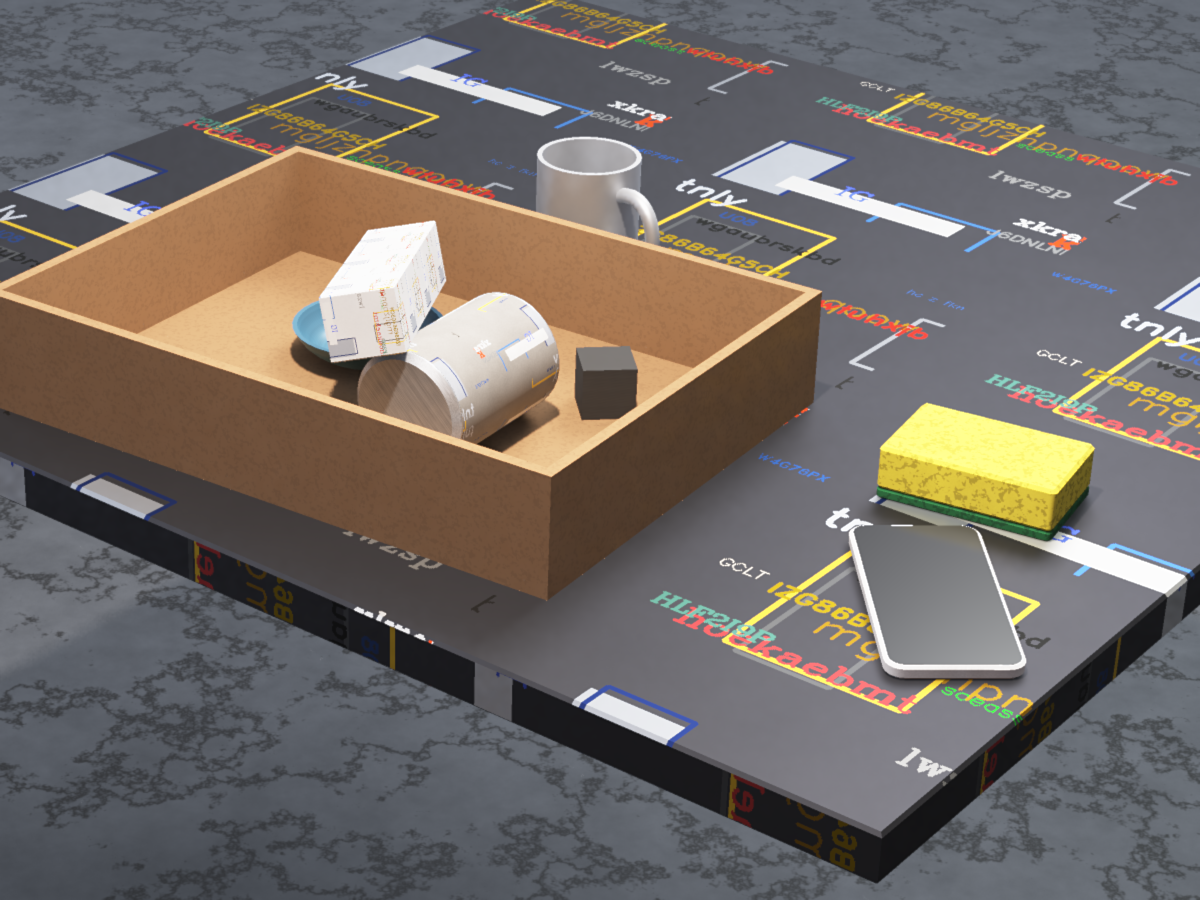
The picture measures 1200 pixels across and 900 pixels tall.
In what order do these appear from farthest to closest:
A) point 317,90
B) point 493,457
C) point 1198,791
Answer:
point 1198,791 → point 317,90 → point 493,457

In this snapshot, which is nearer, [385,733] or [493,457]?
[493,457]

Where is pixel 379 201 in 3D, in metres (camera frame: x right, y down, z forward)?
(-0.145, -0.164, 1.870)

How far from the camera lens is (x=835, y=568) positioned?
5.133 feet

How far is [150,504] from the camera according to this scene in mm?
1602

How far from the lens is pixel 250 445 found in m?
1.600

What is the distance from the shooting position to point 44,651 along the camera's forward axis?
9.298 ft

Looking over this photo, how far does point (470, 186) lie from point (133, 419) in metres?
0.474

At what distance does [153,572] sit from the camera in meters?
2.983

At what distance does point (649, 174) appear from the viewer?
2.082 m

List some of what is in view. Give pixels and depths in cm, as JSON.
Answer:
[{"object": "block", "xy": [605, 382], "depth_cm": 170.1}, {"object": "box", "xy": [383, 292], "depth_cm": 159.7}]

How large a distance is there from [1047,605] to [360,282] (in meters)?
0.428

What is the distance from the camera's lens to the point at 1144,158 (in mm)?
2148

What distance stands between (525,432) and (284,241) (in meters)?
0.301

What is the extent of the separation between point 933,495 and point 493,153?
60.8cm

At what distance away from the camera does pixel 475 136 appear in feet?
7.017

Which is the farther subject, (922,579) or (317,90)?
(317,90)

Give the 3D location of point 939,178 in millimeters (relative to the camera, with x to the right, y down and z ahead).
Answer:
(251, -201, 2096)
